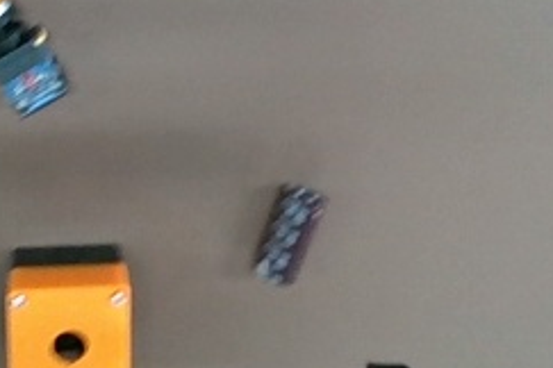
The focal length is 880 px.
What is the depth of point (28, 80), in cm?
52.8
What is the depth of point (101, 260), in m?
0.572
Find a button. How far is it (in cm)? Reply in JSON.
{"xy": [7, 42], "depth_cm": 52.4}
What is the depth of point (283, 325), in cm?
61.9
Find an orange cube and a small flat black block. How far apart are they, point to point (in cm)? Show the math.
Orange cube: at (69, 335), depth ≈ 54.4 cm
Small flat black block: at (292, 230), depth ≈ 57.6 cm
Difference in the image plane ≈ 15.4 cm
Depth difference = 57.6 − 54.4 = 3.2 cm
Total distance = √(difference in the image plane² + depth difference²) = √(15.4² + 3.2²) = 15.7 cm
